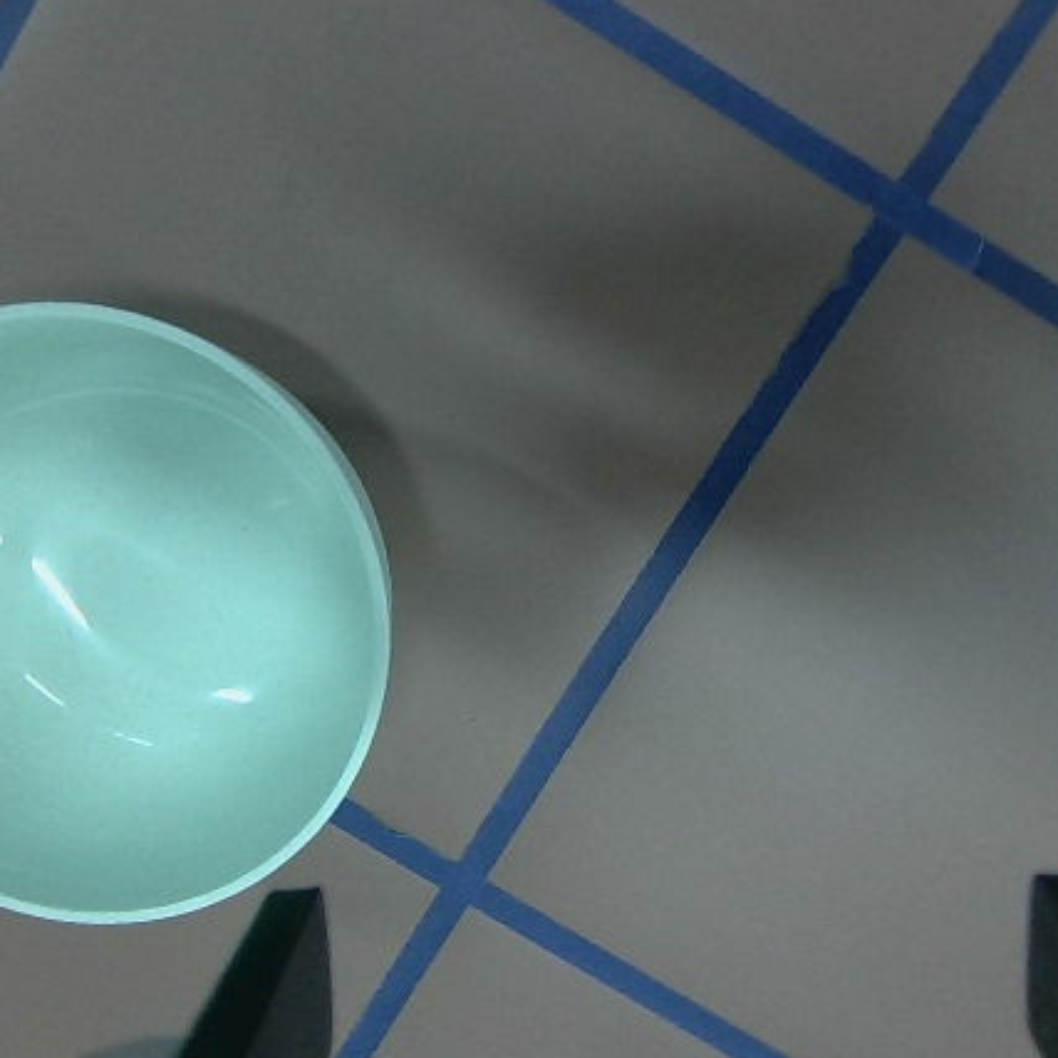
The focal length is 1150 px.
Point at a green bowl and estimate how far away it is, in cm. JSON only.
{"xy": [87, 566], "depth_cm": 32.3}
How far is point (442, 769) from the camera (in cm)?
33.4
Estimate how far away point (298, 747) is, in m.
0.303
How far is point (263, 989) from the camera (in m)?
0.119
